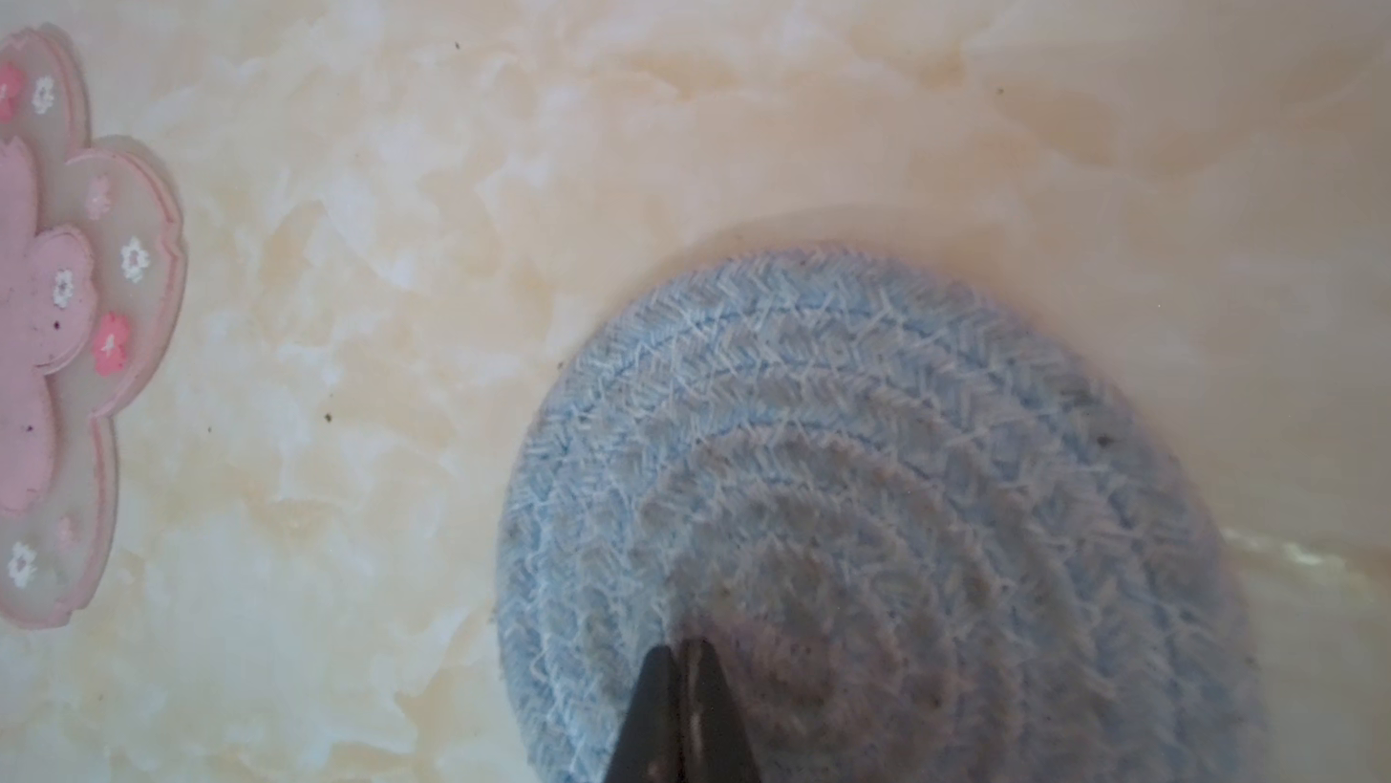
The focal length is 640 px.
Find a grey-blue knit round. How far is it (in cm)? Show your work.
Pixel: (893, 509)
Opposite edges: (498, 580), (1232, 580)
Size in pixels = 1232 − 498 = 734 px
True size ≈ 10.9 cm
Distance = focal length × true size ÷ size in pixels = 640 × 10.9 ÷ 734 = 9.5 cm
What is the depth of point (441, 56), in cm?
13.2
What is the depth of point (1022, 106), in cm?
9.2
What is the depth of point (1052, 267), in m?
0.09
